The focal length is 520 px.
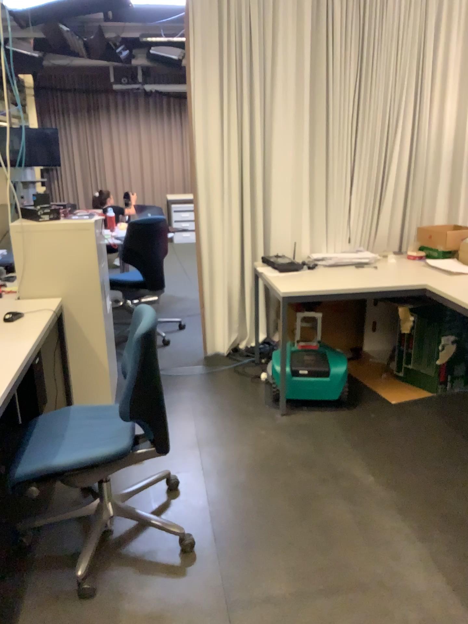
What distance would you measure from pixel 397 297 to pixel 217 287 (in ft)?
4.17

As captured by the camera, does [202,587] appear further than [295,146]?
No

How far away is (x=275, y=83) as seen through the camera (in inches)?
133

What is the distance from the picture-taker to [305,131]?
11.5 ft

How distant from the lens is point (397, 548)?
1.98 meters

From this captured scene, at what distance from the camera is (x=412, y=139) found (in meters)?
3.61

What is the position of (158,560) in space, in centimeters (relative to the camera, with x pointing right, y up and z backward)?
(-28, -93, -193)

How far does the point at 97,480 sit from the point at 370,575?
1079 millimetres

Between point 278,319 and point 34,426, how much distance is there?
7.04 ft

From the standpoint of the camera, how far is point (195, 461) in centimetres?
257

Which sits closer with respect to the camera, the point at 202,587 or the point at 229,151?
the point at 202,587

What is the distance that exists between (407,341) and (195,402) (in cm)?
140

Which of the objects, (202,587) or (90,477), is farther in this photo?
(90,477)

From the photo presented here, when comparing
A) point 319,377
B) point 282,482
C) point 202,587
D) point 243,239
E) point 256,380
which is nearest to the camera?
point 202,587

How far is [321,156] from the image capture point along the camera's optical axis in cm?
358

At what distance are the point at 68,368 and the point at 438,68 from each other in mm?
3069

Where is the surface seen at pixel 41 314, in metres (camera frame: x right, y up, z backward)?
(-0.90, -0.02, -2.43)

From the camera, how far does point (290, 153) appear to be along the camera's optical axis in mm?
3533

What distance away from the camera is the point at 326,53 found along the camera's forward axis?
3379 mm

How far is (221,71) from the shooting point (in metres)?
3.33

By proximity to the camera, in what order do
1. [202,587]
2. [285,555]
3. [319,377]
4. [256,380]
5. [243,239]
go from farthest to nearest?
1. [243,239]
2. [256,380]
3. [319,377]
4. [285,555]
5. [202,587]

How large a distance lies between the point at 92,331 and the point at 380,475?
5.40ft

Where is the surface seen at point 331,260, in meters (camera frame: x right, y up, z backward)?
(0.61, 0.31, -3.32)
